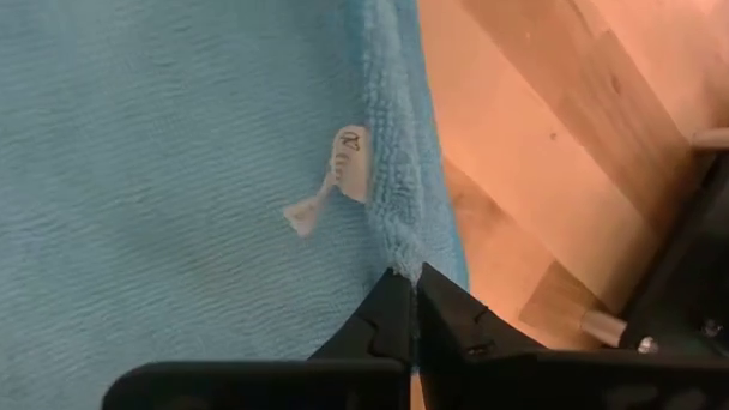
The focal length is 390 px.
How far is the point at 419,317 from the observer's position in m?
0.085

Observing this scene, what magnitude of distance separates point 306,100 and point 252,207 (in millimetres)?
37

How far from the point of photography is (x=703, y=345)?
180 mm

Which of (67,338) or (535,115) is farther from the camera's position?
(535,115)

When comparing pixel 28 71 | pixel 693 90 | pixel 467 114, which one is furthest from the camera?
pixel 693 90

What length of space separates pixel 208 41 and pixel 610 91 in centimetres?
15.7

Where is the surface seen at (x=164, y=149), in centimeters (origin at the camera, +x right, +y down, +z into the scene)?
(-5.5, -1.5, 10.8)

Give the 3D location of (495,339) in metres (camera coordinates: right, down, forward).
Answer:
(0.022, 0.022, 0.063)

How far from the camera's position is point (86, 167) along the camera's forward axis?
10.2cm

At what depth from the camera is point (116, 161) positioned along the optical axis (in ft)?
0.342

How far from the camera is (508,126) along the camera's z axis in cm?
14.7

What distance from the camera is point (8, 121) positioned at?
9.5 cm

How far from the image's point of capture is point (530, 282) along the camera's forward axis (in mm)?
163

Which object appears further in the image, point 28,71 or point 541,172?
point 541,172

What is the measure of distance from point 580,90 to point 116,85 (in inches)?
6.41

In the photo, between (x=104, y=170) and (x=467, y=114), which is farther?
(x=467, y=114)

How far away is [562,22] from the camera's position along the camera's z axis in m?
0.149

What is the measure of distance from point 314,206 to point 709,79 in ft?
0.647

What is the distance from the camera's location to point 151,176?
0.353 ft

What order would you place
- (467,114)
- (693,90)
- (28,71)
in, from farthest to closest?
(693,90), (467,114), (28,71)

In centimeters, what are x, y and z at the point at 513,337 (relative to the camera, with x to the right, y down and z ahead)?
(2.5, 2.2, 6.5)

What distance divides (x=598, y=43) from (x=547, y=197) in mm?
65

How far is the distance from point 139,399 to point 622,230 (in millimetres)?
199
